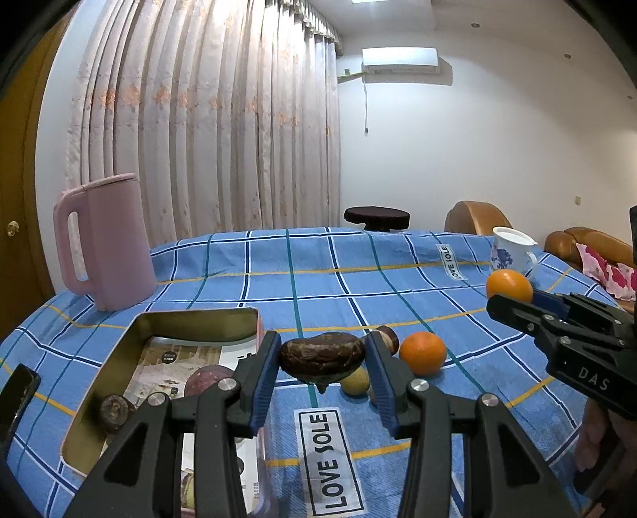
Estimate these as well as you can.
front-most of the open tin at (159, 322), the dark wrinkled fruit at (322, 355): the dark wrinkled fruit
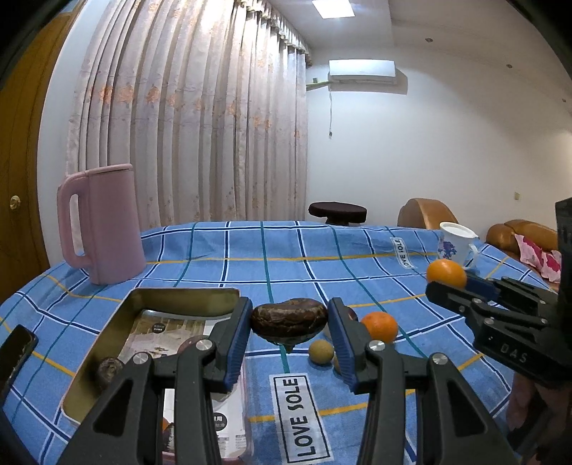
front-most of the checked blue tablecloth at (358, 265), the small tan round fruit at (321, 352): the small tan round fruit
